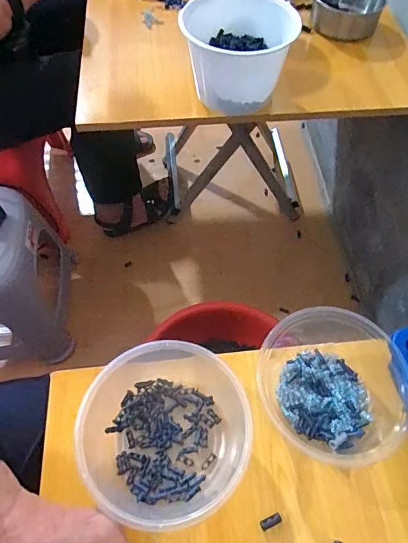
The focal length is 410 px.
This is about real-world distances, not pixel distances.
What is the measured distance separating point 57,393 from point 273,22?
0.63 m

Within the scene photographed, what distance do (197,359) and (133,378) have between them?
68 mm

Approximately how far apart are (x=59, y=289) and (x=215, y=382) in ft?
2.49

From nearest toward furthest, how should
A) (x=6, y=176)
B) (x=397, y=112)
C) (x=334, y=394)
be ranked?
(x=334, y=394) < (x=397, y=112) < (x=6, y=176)

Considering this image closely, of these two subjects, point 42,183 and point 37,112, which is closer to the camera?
point 37,112

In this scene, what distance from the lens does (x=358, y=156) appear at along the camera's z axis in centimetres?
102.5

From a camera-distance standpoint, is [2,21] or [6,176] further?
[6,176]

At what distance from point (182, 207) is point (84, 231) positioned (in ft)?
0.94

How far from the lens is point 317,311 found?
399 millimetres

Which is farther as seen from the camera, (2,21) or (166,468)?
(2,21)

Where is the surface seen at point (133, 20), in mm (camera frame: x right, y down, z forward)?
(-141, -500, 805)

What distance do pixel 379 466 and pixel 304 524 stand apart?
87 mm

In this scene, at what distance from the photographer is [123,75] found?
725 mm

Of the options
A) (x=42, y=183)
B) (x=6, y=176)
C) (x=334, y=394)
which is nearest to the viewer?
(x=334, y=394)

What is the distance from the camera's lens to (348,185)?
1093 mm

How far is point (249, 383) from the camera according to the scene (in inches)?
16.68

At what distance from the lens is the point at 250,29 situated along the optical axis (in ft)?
2.17

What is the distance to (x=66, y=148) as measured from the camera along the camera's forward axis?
1335 mm

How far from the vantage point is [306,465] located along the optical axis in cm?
39.0

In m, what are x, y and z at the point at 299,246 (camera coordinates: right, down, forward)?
(0.266, -0.070, 1.138)

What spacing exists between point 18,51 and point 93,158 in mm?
264

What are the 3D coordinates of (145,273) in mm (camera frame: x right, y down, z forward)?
(-154, 4, 1097)

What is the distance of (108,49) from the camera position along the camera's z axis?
0.76 m
